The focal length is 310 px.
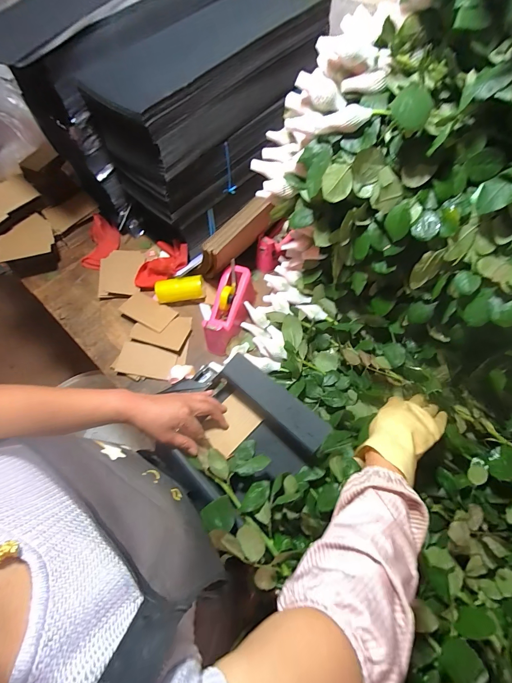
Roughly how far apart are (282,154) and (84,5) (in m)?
0.50

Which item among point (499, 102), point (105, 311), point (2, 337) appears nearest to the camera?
point (499, 102)

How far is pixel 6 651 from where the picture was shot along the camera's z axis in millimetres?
160

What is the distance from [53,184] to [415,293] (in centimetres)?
105.5

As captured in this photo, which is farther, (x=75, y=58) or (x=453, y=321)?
(x=75, y=58)

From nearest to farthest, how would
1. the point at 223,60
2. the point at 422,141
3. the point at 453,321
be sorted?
the point at 422,141, the point at 453,321, the point at 223,60

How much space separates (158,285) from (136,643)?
29.74 inches

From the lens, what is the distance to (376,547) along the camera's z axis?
327 mm

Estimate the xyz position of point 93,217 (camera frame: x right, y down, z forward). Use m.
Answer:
(-0.510, -0.388, 0.973)

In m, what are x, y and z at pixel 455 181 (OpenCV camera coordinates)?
(0.285, -0.229, 0.443)

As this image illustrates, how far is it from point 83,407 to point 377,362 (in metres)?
0.53

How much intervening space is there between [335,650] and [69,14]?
3.489 feet

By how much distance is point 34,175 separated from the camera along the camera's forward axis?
922mm

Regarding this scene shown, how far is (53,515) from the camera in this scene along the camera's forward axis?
0.24m

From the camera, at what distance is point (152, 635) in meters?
0.19

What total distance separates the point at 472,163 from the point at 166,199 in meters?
0.58

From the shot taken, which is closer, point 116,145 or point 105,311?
point 116,145

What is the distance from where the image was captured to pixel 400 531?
357 mm

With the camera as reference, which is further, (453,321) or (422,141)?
(453,321)

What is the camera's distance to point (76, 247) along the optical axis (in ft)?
3.25

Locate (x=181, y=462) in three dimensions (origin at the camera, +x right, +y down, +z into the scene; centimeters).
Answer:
(-12.4, 20.1, 51.5)

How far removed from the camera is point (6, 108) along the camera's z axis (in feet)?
3.36

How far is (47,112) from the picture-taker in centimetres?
73.4
